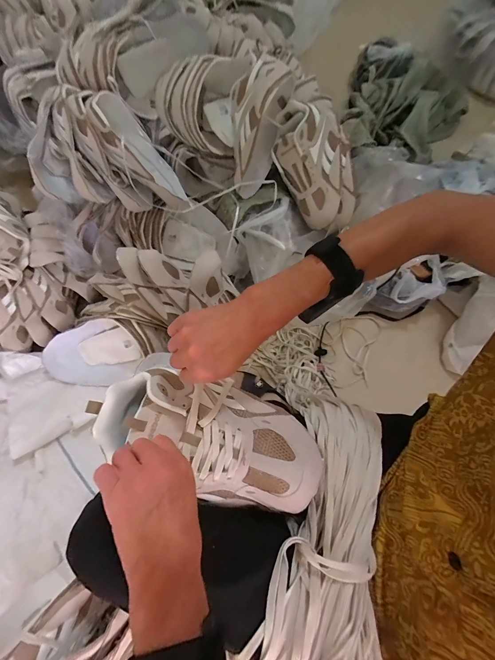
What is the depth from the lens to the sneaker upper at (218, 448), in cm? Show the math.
Edges: (107, 393), (319, 484)
Actual size parallel to the image plane ~ 27.5 cm
Size in the image = sqrt((319 - 107)**2 + (484 - 393)**2) = 231 px
Focal length ~ 280 px
Depth = focal length * actual size / size in the image = 280 * 27.5 / 231 = 33.3 cm
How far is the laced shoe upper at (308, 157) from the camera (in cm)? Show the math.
Edges: (287, 102), (345, 226)
Actual size parallel to the image plane ~ 34.3 cm
Size in the image = sqrt((345 - 287)**2 + (226 - 102)**2) = 137 px
Depth = focal length * actual size / size in the image = 280 * 34.3 / 137 = 70.1 cm
